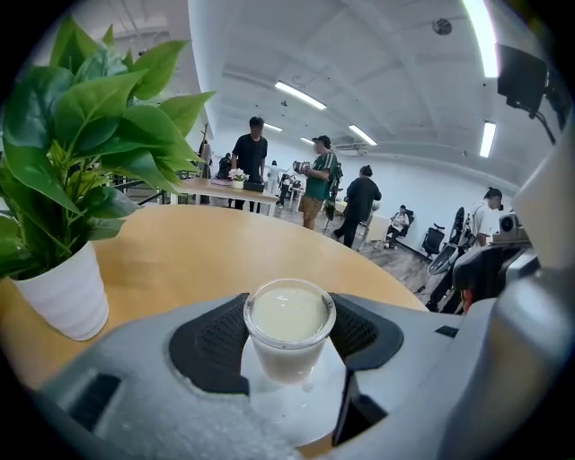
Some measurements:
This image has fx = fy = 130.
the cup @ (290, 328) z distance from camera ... 7 centimeters
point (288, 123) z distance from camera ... 464 centimeters
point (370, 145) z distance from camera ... 420 centimeters
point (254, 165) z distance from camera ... 190 centimeters
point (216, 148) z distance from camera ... 475 centimeters
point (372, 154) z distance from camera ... 431 centimeters
